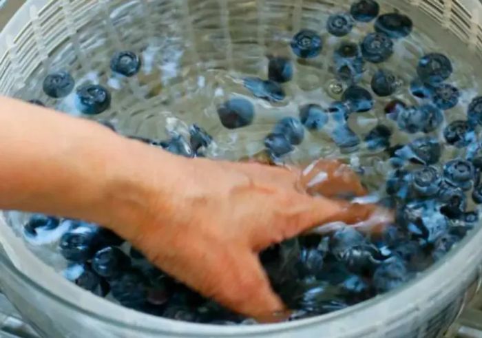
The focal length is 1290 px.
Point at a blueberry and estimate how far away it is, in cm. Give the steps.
Position in the image: (265, 89)
Edges: (244, 81), (285, 96)
Size in pixels = sqrt((285 - 244)**2 + (96 - 81)**2) = 44 px
Real size ~ 2.0 cm
Depth = focal length * real size / size in pixels = 1290 * 2.0 / 44 = 58.6 cm
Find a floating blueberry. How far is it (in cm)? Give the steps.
Position in the image: (394, 25)
Edges: (374, 23), (412, 27)
Size in pixels = sqrt((412 - 374)**2 + (27 - 23)**2) = 38 px
Real size ~ 1.7 cm
Depth = focal length * real size / size in pixels = 1290 * 1.7 / 38 = 57.7 cm
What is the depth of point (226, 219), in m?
0.488
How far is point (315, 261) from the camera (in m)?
0.499
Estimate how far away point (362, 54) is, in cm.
56.4
